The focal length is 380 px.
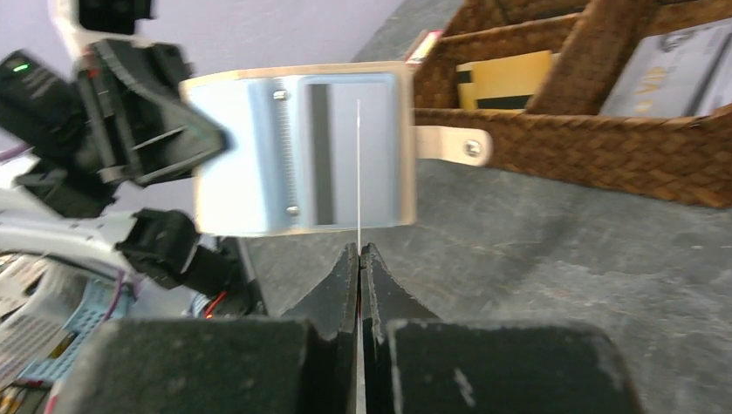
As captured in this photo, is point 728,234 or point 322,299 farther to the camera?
point 728,234

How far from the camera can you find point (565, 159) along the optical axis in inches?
10.52

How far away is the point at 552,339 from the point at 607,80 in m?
0.345

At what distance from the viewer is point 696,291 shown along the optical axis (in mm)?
211

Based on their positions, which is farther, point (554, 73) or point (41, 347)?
point (41, 347)

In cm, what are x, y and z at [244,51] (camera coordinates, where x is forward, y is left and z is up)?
(71.5, 23.1, 29.6)

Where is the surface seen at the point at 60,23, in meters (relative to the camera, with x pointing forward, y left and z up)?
(0.263, 0.215, 0.130)

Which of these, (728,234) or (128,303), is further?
(128,303)

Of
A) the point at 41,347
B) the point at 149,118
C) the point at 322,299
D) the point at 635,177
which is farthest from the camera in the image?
the point at 41,347

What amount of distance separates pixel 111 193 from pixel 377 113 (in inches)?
11.66

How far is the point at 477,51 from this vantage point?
14.48 inches

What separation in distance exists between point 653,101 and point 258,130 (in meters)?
0.278

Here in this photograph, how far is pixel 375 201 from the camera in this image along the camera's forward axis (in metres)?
0.241

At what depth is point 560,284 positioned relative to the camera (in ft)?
0.851

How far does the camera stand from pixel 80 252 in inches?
18.02

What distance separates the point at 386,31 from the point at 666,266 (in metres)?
0.608

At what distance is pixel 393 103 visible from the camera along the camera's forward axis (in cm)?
23.0

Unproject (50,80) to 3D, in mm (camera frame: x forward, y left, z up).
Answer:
(279, 237, 95)

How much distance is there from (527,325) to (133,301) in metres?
0.918

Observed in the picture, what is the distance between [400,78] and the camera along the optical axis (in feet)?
0.751

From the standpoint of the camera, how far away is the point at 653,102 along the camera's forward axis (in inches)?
10.67

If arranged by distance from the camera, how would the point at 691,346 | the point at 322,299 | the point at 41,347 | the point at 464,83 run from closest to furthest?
1. the point at 322,299
2. the point at 691,346
3. the point at 464,83
4. the point at 41,347

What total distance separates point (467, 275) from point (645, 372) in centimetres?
13.1
